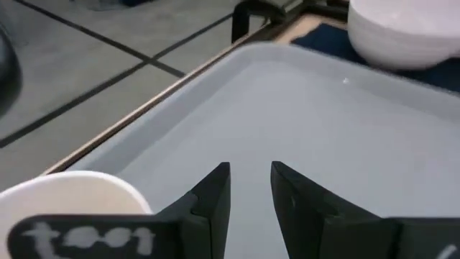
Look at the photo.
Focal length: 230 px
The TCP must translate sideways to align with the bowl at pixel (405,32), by 179 millimeters to the right.
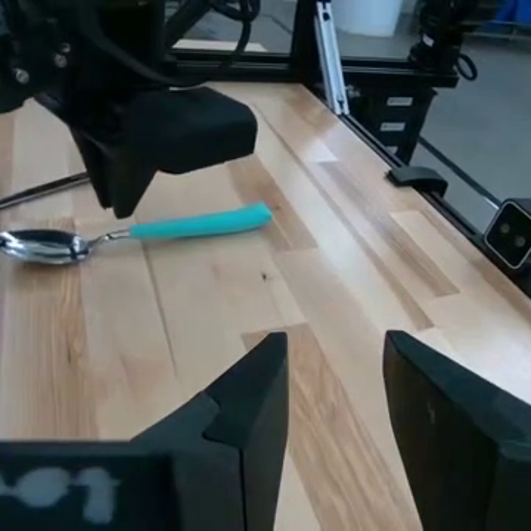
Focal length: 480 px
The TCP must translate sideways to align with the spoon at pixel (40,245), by 179 millimeters to the left.
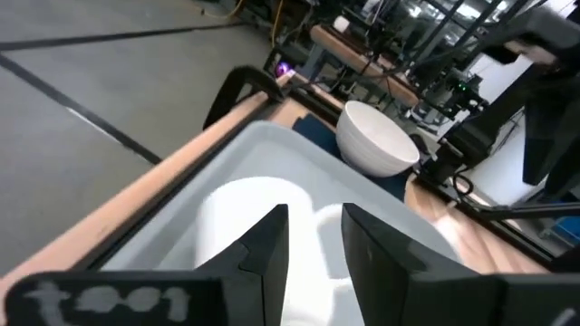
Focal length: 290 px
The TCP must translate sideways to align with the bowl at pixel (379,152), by 118 millimeters to the right.
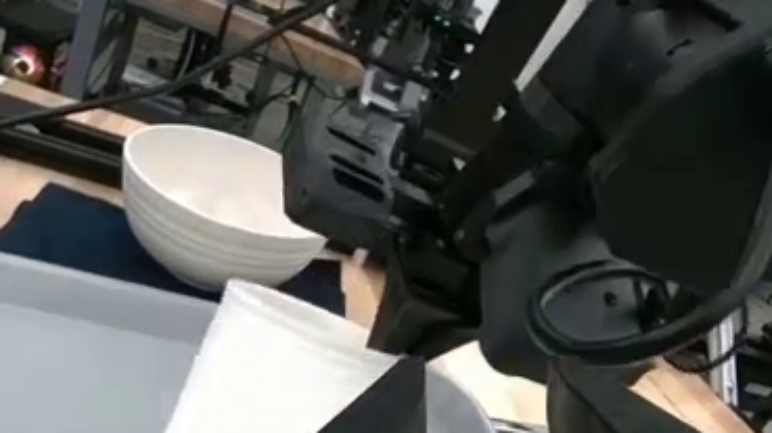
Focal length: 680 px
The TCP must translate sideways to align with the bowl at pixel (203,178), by 177 millimeters to the left.
